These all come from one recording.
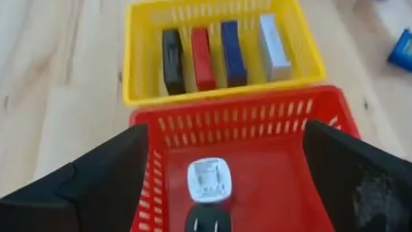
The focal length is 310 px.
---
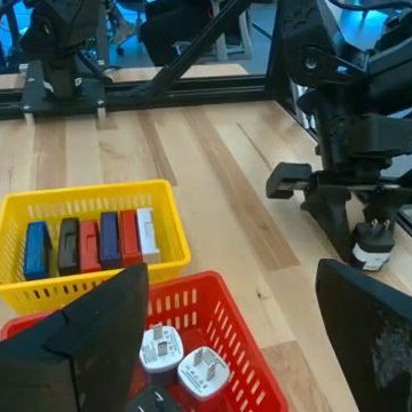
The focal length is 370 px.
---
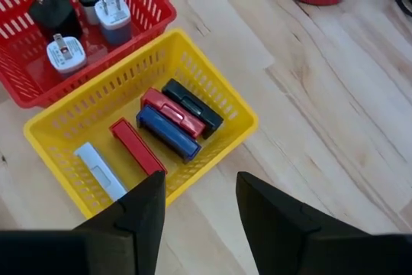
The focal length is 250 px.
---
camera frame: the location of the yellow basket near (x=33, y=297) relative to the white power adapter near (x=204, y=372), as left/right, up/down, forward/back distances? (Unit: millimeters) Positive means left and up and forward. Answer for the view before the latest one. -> [+127, +42, +32]
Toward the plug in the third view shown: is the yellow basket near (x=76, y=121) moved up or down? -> up
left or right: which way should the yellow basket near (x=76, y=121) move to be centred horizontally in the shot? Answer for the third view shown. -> right
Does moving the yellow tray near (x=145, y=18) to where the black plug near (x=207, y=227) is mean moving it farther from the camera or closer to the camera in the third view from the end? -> closer
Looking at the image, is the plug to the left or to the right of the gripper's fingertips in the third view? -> left
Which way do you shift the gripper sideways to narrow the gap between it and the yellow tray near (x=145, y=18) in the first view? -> left
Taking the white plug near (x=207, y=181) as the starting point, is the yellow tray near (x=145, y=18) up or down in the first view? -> up
